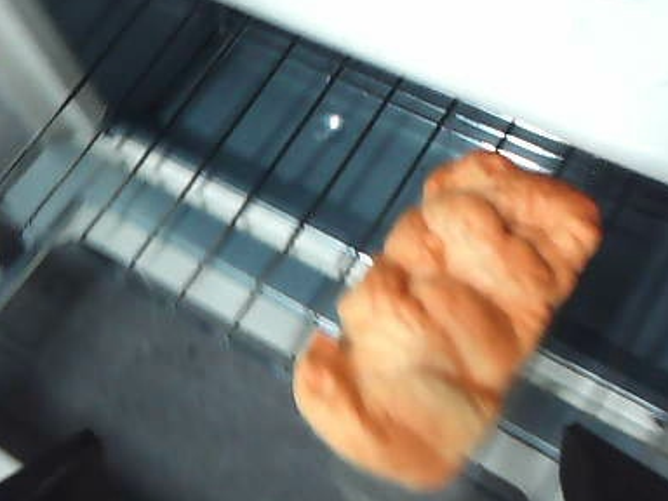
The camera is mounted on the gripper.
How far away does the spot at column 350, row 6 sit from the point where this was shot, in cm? Estimated at 15.7 centimeters.
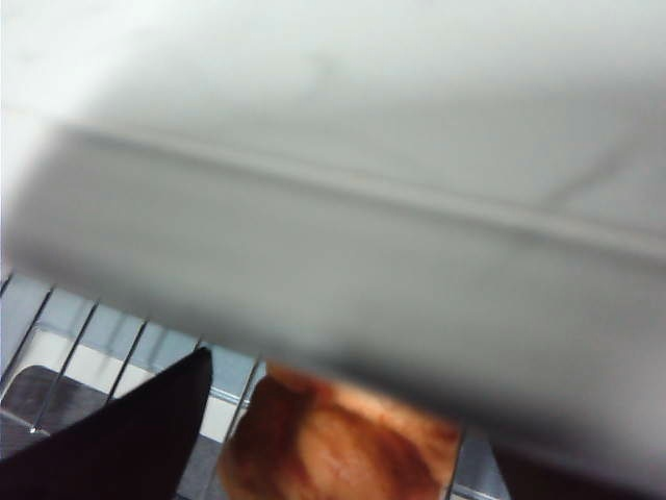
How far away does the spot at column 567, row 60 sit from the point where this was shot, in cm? Estimated at 15.5 centimeters.
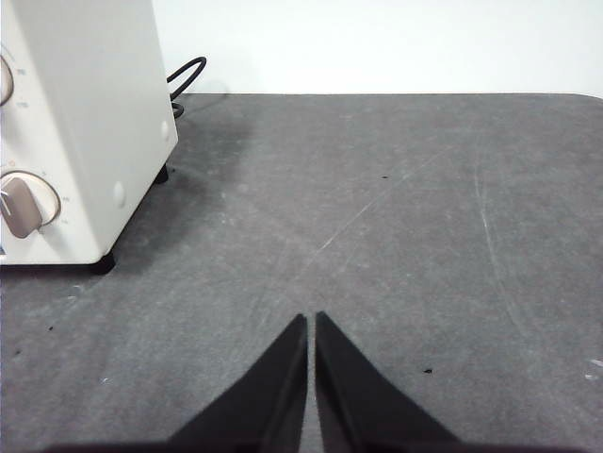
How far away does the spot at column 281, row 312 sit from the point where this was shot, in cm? Estimated at 28.7 centimeters.
